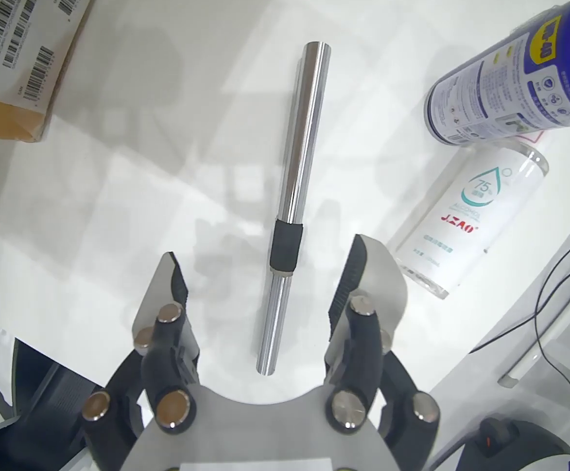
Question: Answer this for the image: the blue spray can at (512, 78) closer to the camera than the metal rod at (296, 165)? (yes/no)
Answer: yes

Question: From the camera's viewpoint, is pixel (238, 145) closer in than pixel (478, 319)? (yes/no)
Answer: yes

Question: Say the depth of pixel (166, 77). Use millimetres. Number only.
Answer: 146

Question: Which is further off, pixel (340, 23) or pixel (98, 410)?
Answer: pixel (340, 23)

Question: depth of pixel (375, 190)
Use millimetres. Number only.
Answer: 167

